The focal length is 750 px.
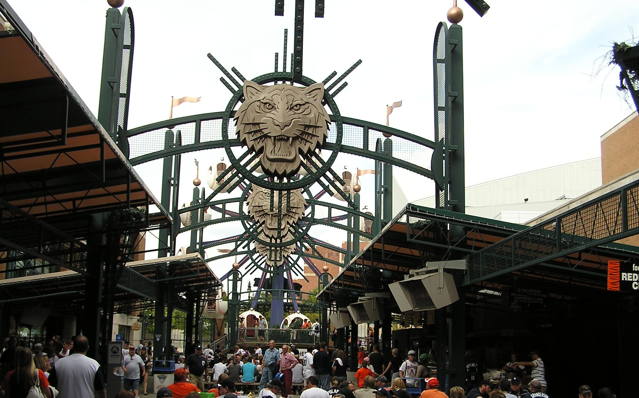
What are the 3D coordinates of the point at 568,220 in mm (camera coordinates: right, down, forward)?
(4856, 425, 14688)

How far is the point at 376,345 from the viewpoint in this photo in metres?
24.8

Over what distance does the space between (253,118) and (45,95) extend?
11.0 m

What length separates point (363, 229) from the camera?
69000 millimetres

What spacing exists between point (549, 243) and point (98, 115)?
12.8 metres

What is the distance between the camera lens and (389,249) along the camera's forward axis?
25.6 meters

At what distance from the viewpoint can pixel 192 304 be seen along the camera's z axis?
44031 mm

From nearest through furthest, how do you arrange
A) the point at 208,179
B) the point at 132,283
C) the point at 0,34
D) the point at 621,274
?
the point at 0,34
the point at 621,274
the point at 132,283
the point at 208,179

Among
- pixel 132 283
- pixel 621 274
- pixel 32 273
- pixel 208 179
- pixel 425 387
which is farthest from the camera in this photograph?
pixel 208 179

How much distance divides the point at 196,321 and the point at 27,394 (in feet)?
122

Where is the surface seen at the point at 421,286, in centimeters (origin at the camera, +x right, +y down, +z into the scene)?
(280, 237, 2058)

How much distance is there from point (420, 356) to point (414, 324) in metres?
5.76

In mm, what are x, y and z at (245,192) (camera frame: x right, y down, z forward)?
(-3052, -271, 31203)

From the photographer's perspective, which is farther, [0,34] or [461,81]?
[461,81]

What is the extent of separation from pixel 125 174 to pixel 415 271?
858 centimetres

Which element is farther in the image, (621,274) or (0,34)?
(621,274)

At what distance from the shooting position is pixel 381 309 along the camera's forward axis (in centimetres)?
3103

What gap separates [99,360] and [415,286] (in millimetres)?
8853

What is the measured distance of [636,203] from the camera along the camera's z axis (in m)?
11.3

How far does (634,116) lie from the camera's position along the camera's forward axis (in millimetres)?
35219

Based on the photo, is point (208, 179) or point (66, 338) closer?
point (66, 338)

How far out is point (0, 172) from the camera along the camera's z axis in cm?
1472

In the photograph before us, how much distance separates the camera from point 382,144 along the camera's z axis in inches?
1299
